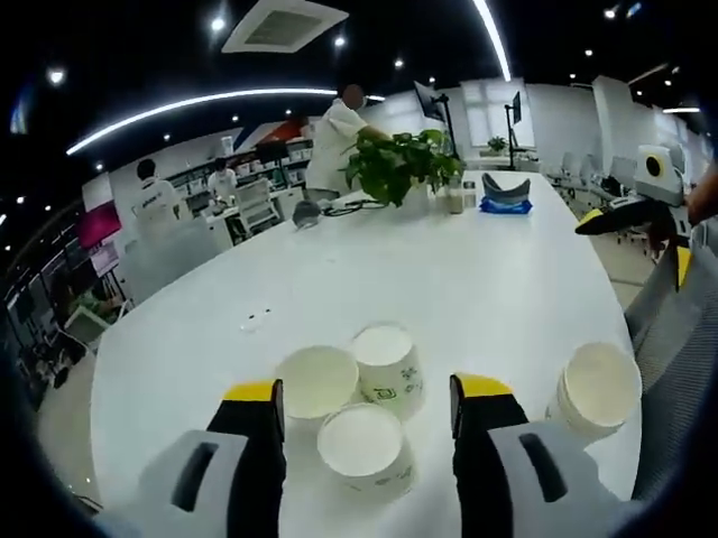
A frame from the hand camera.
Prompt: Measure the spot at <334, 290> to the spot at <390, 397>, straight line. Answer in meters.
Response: 0.279 m

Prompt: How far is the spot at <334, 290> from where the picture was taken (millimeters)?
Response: 439 mm

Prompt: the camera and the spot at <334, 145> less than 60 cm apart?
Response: no

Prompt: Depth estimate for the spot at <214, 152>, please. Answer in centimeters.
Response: 409.0 cm

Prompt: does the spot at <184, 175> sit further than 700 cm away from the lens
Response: no

